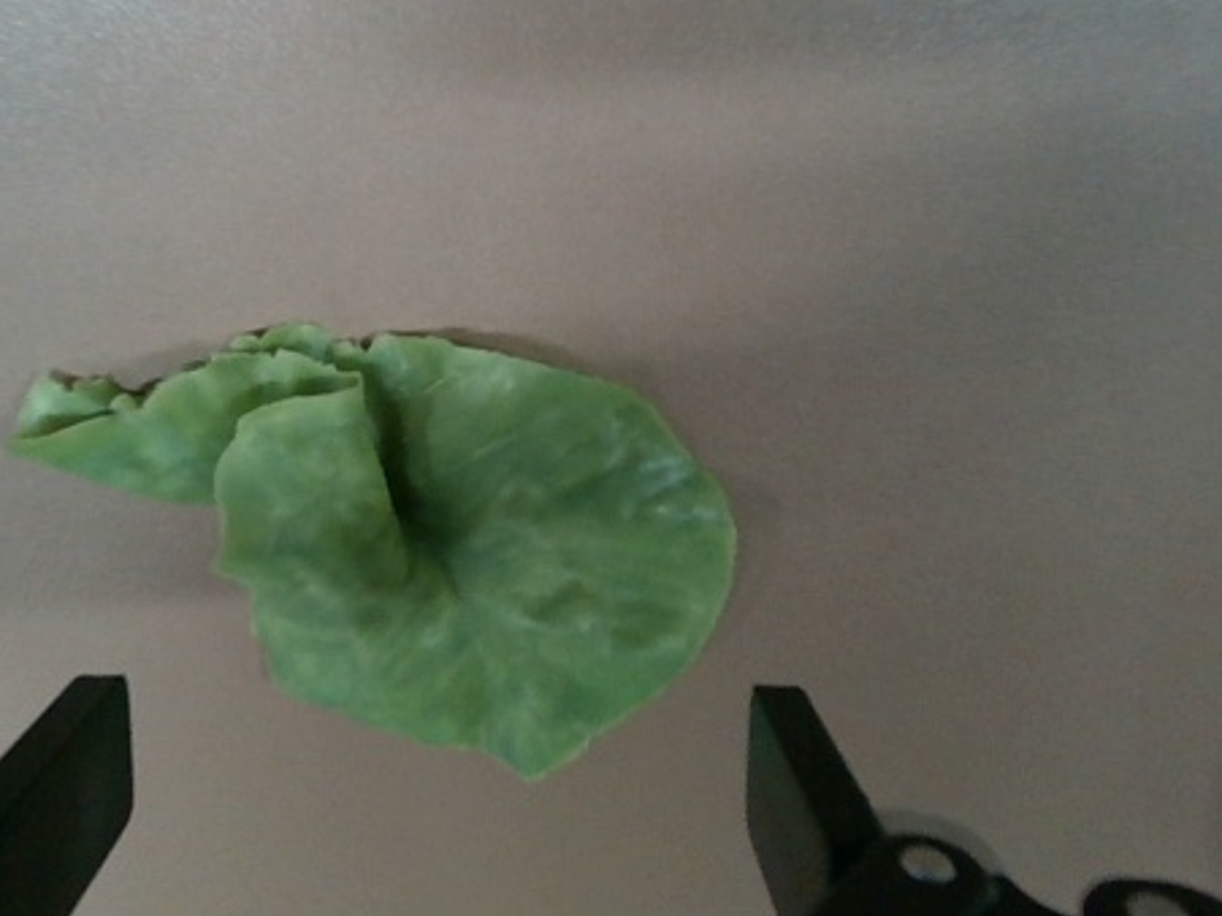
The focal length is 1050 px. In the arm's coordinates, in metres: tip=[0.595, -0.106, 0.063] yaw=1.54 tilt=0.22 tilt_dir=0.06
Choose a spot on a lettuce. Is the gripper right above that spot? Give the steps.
Lettuce: pixel (445, 546)
Going straight down, the gripper lands at: (452, 544)
Gap right in the image ≈ -0.001 m
Gap up in the image ≈ 0.000 m
Image right, in the arm's axes = (cos(yaw), sin(yaw)) = (cos(1.54), sin(1.54)) = (0.031, 1.000)
Image up, in the arm's axes = (-sin(yaw), cos(yaw)) = (-1.000, 0.031)
Move = gap right × image right + gap up × image up = -0.001 × (0.031, 1.000) + 0.000 × (-1.000, 0.031) = (0.000, -0.001) m
Target = tip + move = (0.595, -0.106) + (0.000, -0.001) = (0.595, -0.107) m
Length of the move = √(0.000² + (-0.001)²) = 0.001 m
Lined up (within 0.02 m)? 0.001 < 0.02, so yes
